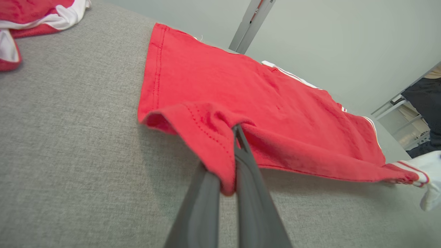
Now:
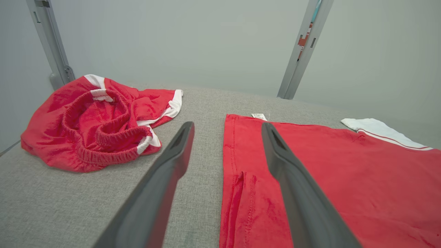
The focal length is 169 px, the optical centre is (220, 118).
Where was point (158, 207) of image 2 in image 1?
on the gripper
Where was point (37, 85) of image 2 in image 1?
out of view
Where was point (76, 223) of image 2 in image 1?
out of view
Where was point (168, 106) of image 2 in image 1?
[54, 12]
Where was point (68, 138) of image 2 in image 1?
out of view
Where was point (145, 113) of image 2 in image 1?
[3, 11]
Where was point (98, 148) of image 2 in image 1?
out of view
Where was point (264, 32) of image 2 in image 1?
out of view
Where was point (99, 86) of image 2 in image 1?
out of view
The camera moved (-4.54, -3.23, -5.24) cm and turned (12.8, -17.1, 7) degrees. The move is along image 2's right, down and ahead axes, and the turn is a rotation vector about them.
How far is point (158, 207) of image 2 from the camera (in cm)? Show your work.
Same point in image 1: it moves with the camera, so can't triangulate
Depth ≈ 6.2 cm
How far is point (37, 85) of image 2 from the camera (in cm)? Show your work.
Same point in image 1: out of view, so can't triangulate
Depth ≈ 58.7 cm
